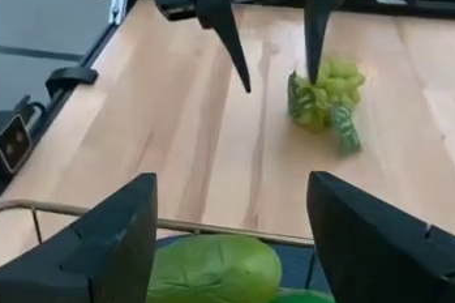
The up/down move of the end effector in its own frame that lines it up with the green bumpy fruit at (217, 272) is 2.5 in down.
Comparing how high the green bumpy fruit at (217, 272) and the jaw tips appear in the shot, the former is lower.
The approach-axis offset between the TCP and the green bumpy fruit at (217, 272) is 1.6 in.
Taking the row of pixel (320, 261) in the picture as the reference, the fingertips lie above it.
